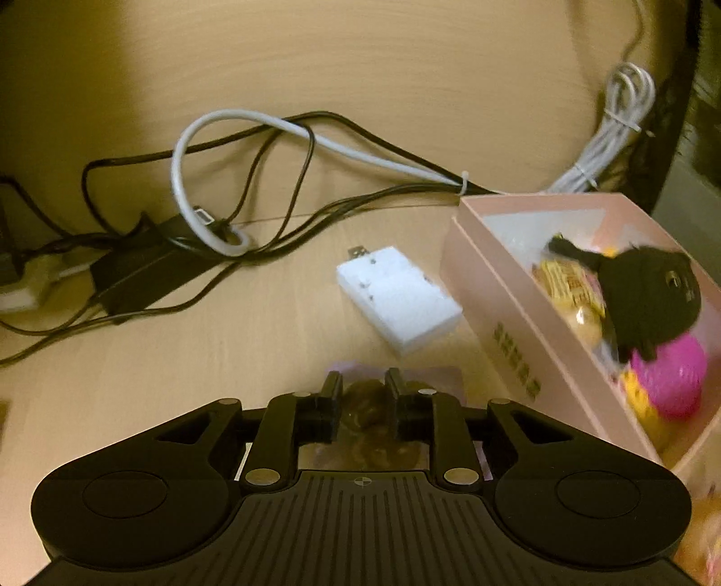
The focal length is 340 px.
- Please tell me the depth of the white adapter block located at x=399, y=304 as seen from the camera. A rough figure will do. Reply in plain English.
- Looking through the camera, the white adapter block located at x=399, y=304 is about 20 centimetres away.
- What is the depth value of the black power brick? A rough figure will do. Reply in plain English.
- The depth of the black power brick is 20 centimetres.
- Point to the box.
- x=509, y=316
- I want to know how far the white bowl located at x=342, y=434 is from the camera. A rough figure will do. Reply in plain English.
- I can't tell, because I don't see any white bowl.
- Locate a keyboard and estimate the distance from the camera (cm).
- I can't tell, because I don't see any keyboard.
